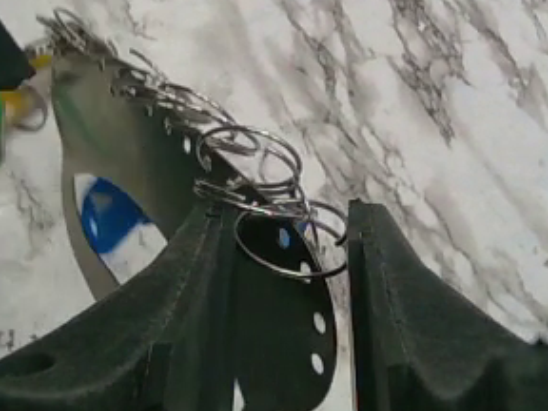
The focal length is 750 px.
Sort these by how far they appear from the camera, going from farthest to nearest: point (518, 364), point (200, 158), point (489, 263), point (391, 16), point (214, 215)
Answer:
point (391, 16)
point (489, 263)
point (200, 158)
point (214, 215)
point (518, 364)

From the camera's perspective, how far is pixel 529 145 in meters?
0.523

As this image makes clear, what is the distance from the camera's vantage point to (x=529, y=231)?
497 mm

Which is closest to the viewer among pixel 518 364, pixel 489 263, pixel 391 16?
pixel 518 364

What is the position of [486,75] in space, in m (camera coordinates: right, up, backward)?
(0.154, 0.094, -0.526)

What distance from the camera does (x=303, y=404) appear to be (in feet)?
0.502

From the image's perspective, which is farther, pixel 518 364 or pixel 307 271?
pixel 307 271

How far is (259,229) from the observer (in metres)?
0.145

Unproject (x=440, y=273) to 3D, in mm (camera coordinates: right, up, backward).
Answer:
(102, -41, -455)

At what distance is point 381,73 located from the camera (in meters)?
0.485

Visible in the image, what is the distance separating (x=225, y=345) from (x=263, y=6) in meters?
0.375

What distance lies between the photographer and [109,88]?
0.614ft

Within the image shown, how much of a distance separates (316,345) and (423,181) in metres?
0.340

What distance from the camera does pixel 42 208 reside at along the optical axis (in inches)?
14.51

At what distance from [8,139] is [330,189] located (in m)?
0.177

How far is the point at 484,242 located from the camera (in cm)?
47.7

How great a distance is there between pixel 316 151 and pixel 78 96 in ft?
0.846

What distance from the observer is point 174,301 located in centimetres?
9.5

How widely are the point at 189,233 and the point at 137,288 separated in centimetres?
2.4

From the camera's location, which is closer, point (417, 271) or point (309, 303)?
point (417, 271)

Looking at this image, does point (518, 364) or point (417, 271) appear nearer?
point (518, 364)

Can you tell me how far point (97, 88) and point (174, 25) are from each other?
250mm

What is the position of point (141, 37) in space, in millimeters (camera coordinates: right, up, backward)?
(-74, 95, -418)
